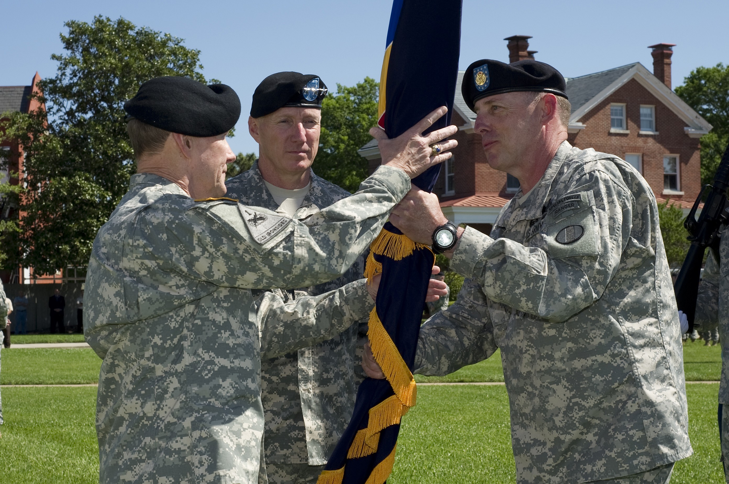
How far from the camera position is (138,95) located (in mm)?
2918

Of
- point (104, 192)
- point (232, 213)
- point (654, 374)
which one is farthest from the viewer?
point (104, 192)

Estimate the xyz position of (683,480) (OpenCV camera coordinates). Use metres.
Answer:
(2.97, 2.22, 7.11)

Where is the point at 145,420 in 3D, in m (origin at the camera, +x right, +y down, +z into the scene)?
(-0.76, 0.62, 2.65)

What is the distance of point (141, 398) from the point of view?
8.74 ft

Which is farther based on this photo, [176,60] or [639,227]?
[176,60]

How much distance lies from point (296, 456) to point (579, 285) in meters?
1.75

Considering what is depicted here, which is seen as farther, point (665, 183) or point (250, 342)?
point (665, 183)

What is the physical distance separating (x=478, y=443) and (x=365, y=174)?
1748 inches

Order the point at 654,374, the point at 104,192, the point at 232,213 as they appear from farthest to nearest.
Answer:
1. the point at 104,192
2. the point at 654,374
3. the point at 232,213

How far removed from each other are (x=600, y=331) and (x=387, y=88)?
1512 millimetres

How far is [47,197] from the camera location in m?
30.6

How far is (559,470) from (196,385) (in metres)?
1.61

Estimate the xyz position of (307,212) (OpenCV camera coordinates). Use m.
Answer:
(-0.32, -0.16, 4.20)

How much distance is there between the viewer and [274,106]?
14.0ft

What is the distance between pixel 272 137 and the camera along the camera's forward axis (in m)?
4.29

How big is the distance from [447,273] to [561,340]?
76.7 ft

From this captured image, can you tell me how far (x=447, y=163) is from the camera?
110 ft

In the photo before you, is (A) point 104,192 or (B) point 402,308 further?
(A) point 104,192

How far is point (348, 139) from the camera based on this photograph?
5391 cm

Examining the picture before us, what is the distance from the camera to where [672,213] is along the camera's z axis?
27484 mm

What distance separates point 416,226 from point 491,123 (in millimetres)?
673

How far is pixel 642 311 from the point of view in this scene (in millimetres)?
3250
